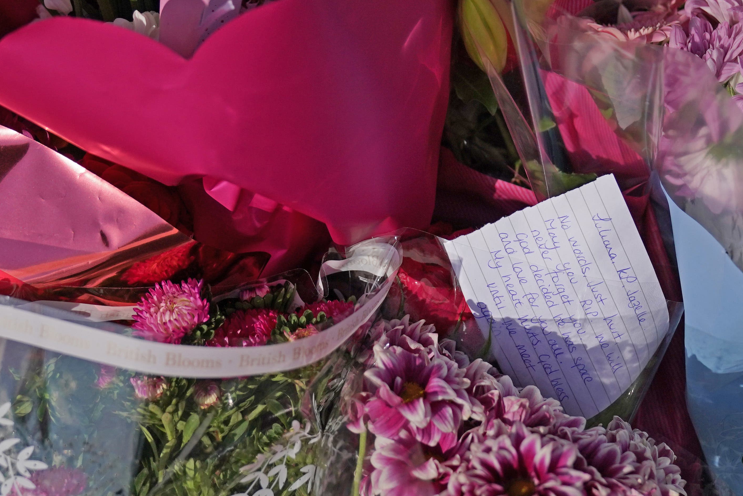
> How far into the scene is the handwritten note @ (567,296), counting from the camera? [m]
Approximately 0.612 m
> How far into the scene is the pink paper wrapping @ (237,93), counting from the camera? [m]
Approximately 0.557 m
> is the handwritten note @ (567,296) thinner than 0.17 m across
Yes
